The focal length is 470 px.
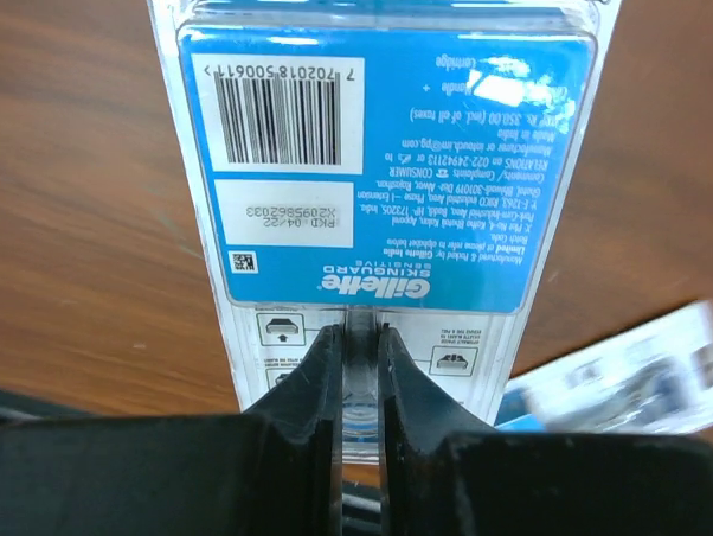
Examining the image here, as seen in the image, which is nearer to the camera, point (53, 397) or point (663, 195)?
point (663, 195)

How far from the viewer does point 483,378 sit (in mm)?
147

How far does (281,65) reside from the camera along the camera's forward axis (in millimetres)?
92

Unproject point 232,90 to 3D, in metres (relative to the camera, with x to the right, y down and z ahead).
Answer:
(-0.025, -0.036, 0.095)

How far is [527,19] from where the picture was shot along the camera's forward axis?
87mm

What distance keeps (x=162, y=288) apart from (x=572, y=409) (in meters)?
0.276

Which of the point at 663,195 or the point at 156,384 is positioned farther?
the point at 156,384

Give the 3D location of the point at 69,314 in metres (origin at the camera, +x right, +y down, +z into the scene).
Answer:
(-0.180, 0.029, 0.292)

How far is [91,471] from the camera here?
3.1cm

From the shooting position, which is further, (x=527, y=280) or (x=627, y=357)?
(x=627, y=357)

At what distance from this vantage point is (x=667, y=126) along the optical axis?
0.232m

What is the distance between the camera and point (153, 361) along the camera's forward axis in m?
0.305

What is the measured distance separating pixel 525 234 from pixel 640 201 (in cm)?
18.1

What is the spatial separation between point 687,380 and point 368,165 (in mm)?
303

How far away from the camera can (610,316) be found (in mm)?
280

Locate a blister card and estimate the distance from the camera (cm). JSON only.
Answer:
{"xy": [386, 165], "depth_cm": 10.2}

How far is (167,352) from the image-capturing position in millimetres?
302

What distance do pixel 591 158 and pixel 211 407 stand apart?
282mm
